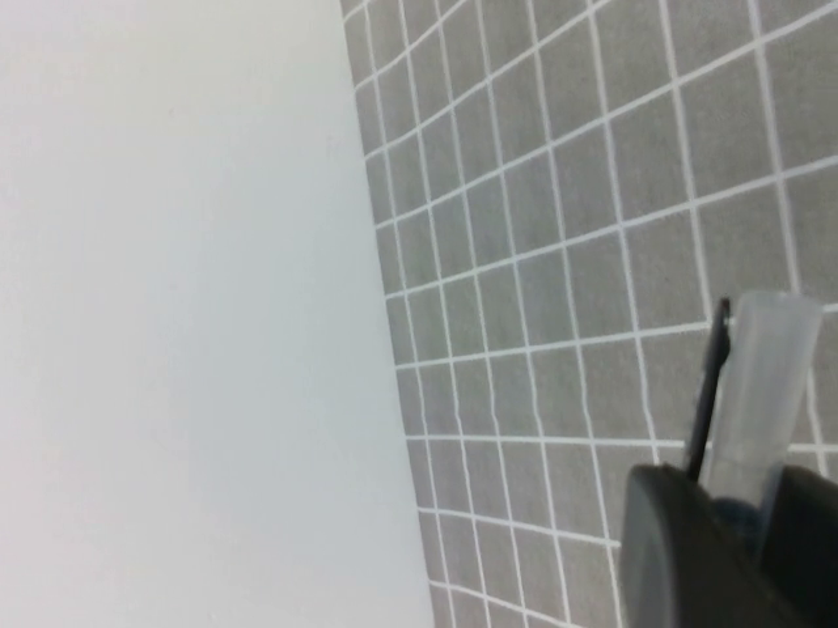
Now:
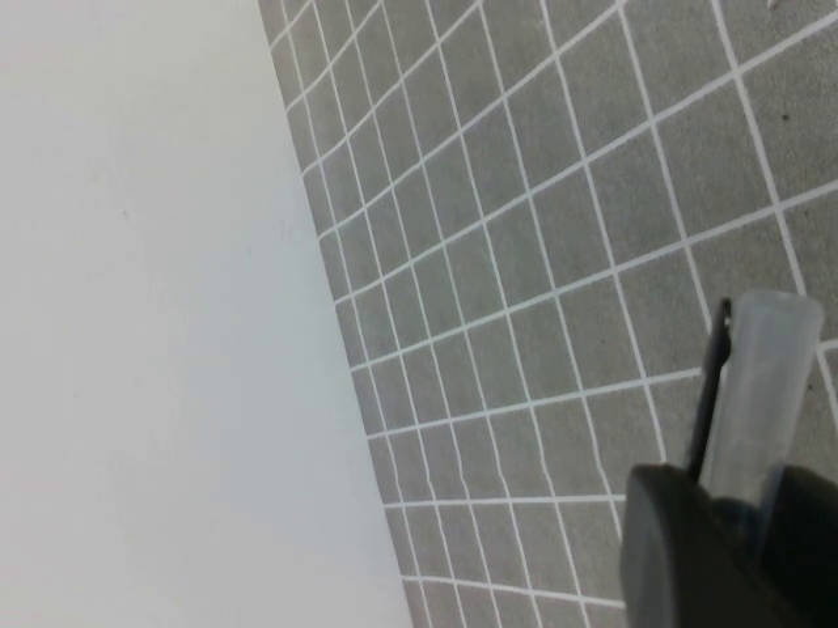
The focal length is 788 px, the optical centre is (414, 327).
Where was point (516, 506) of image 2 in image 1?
[548, 446]
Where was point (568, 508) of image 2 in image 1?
[605, 450]
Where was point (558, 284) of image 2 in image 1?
[624, 217]
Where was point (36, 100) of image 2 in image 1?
out of view
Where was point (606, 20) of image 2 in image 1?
out of view
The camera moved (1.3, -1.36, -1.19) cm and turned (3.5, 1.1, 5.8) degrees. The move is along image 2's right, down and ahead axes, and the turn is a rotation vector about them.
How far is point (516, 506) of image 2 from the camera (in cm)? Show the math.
Same point in image 1: (548, 446)
Lens distortion: small
Corrected for the turn = (548, 446) rotated by (-3.5, -1.1, -5.8) degrees = (548, 482)
Disparity in x = 548 - 516 = 32 px
Pixels from centre = 548 - 414 = 134 px
Depth = (focal length * move right - pixels from centre * move ahead) / disparity = (788 * 1.3 - 134 * (-1.19)) / 32 = (1024.4 - (-159.46)) / 32 = 1183.86 / 32 = 37.0 cm
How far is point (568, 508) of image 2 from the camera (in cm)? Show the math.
Same point in image 1: (605, 450)
Lens distortion: small
Corrected for the turn = (605, 450) rotated by (-3.5, -1.1, -5.8) degrees = (605, 480)
Disparity in x = 605 - 568 = 37 px
Pixels from centre = 605 - 414 = 191 px
Depth = (focal length * move right - pixels from centre * move ahead) / disparity = (788 * 1.3 - 191 * (-1.19)) / 37 = (1024.4 - (-227.29)) / 37 = 1251.69 / 37 = 33.8 cm
